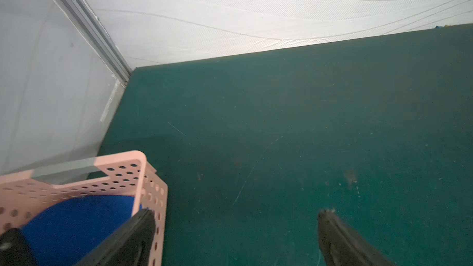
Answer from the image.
Does the end effector need a leftward or rightward shift to align with the basket seen at (118, 170)? -> left
Could you work out how far sideways the hand needs to shift to line up with the cap seen at (78, 226), in meters? Leave out the unit. Positive means right. -> -0.204
How should the TCP move vertically in its camera image, up or down, to point straight at the cap seen at (78, 226)? -> down
In the direction the gripper is pointing, how far off is the basket seen at (118, 170), in meters? Leave out the unit. -> 0.103
How much more must the gripper move forward for its fingers to be level with the cap seen at (78, 226), in meters? Leave out the unit. -> 0.083
